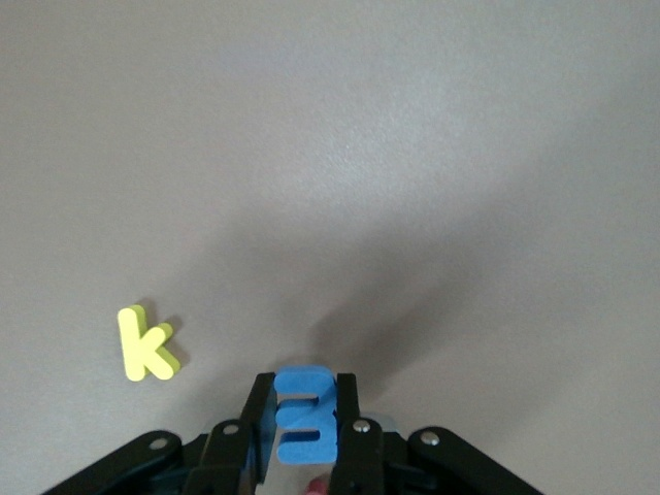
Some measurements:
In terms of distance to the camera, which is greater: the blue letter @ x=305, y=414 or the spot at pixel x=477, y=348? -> spot at pixel x=477, y=348
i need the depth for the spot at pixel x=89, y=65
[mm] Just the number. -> 169
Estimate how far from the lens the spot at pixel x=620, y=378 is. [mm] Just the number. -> 170
